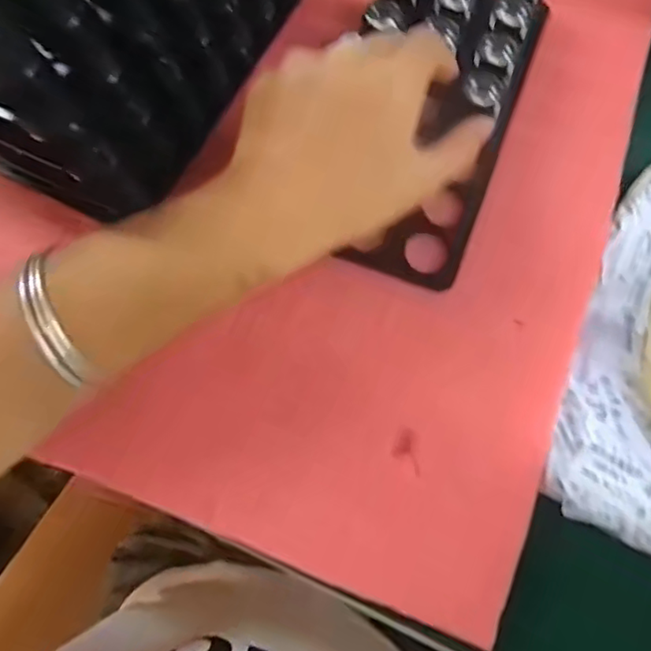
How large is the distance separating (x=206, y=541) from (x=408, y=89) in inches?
18.17

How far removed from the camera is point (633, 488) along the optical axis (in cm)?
26.5

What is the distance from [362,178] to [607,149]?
15.5 centimetres

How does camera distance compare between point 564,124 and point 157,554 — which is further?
point 157,554

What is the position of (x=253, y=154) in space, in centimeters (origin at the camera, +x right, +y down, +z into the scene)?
(-2.8, -7.0, 23.4)

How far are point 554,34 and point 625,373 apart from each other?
0.646 feet

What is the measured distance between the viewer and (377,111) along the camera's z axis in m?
0.231

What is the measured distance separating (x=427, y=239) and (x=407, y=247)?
0.036ft

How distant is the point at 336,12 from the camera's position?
35.6cm

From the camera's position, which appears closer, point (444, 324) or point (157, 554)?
point (444, 324)

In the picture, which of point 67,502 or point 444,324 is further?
point 67,502

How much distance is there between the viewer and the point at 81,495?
2.453 ft

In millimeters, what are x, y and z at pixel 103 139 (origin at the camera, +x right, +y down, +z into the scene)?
(-97, -85, 266)

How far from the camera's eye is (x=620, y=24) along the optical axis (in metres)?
0.309

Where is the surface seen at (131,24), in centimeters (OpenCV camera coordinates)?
(-8.1, -12.8, 24.2)

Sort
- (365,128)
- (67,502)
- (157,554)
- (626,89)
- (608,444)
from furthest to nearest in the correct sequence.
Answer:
(67,502), (157,554), (626,89), (608,444), (365,128)

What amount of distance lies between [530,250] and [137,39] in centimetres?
20.8

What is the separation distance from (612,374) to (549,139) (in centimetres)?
12.8

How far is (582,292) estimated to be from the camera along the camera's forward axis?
0.283 m

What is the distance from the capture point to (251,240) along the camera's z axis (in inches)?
9.20

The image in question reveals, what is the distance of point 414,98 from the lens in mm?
234

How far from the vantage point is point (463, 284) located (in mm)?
289

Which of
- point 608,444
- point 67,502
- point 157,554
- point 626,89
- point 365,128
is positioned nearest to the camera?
point 365,128
